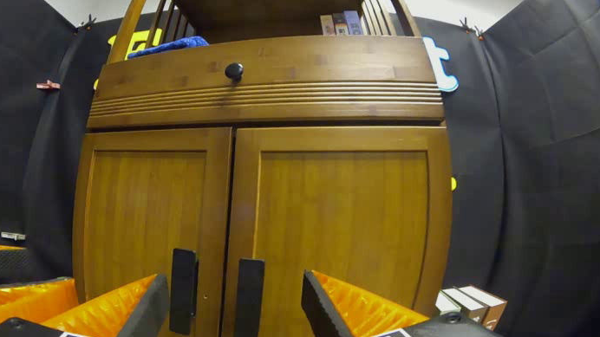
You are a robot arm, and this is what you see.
Does pixel (x=414, y=192) fall at a range of less than 200 millimetres from the camera? no
Checking: how far is pixel (x=62, y=137) from my camera right now? roughly 813 millimetres
Which of these is closer to the viewer: pixel (x=57, y=105) or pixel (x=407, y=13)? pixel (x=407, y=13)
I need to know if pixel (x=26, y=84) is closer than 500 millimetres to the camera. no
Tell me how far it is between pixel (x=191, y=200) and pixel (x=414, y=192). roughly 300 millimetres
